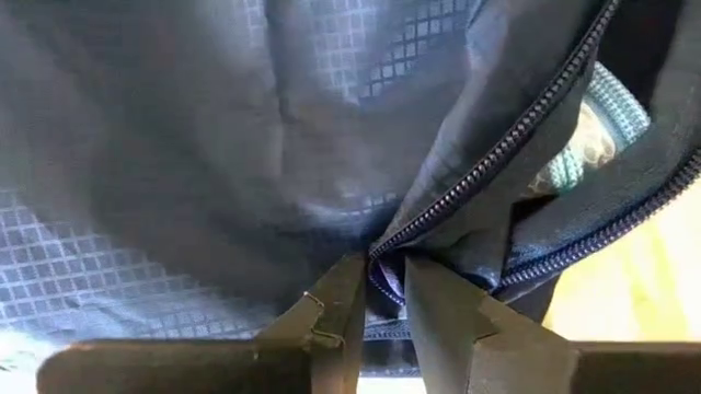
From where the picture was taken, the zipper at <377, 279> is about 9.9cm away.
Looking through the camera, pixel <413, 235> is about 9.2cm away.
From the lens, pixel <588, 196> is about 8.7cm away.
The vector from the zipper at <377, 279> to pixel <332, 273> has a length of 2.0cm.
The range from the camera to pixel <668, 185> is 8.1cm.
